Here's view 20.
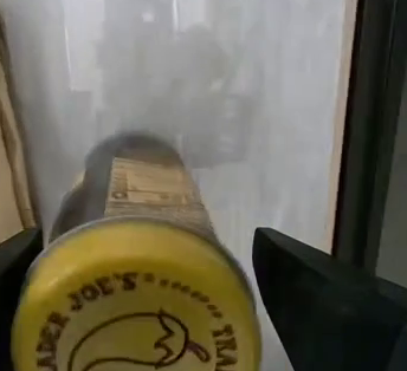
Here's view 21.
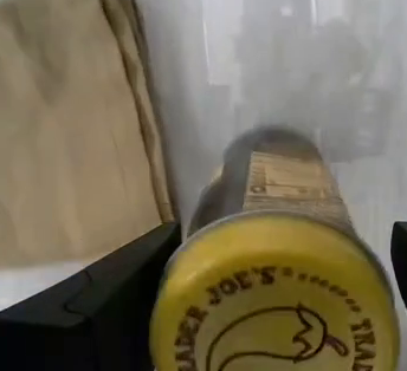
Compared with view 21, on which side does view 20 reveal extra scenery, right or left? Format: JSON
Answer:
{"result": "right"}
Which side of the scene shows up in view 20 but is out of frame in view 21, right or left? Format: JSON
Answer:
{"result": "right"}
